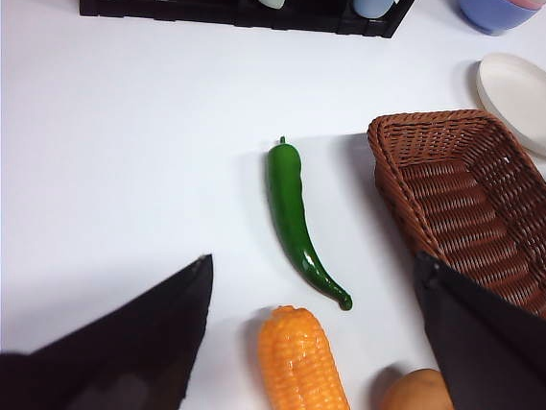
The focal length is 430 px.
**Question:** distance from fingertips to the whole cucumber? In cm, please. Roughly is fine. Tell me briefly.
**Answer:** The whole cucumber lies roughly 25 centimetres from the fingertips.

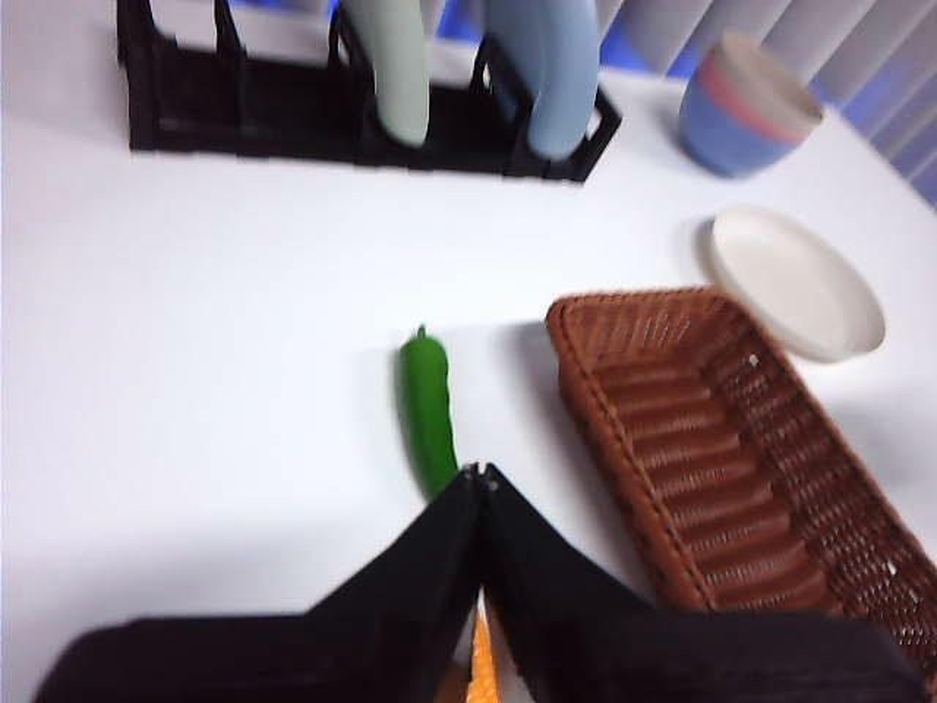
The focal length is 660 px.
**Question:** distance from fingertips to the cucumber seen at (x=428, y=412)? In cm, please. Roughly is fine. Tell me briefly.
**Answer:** The cucumber seen at (x=428, y=412) lies roughly 27 centimetres from the fingertips.

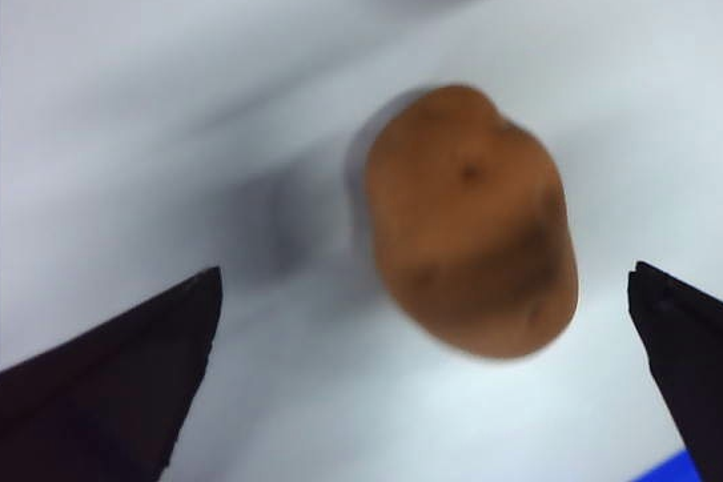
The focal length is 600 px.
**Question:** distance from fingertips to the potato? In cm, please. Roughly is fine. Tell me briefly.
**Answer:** The potato lies roughly 6 centimetres from the fingertips.

